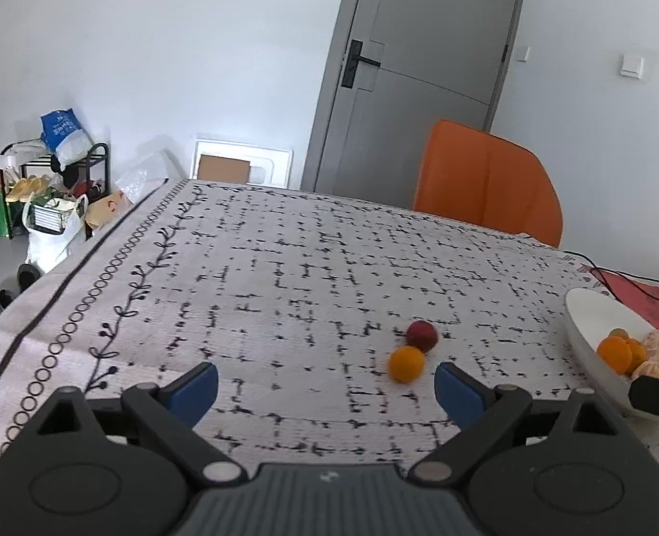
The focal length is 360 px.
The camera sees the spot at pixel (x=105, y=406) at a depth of 80 mm.
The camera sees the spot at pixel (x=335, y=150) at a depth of 1670 mm.
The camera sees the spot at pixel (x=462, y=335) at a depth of 285 mm.
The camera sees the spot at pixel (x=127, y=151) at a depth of 1545 mm.
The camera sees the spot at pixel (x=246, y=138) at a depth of 1605 mm.
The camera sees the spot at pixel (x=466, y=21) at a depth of 1375 mm.
